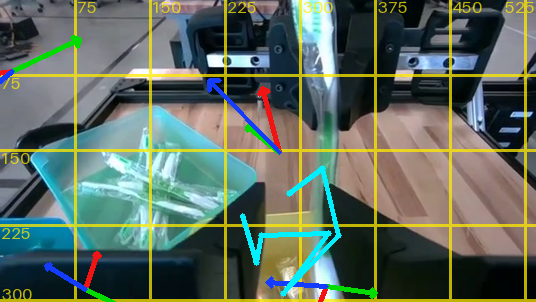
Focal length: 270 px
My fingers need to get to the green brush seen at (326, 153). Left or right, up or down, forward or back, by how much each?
Right by 1.3 cm, up by 1.7 cm and forward by 1.0 cm.
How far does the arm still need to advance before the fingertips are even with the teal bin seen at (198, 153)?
28.7 cm.
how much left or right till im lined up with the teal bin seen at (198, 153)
Left by 11.9 cm.
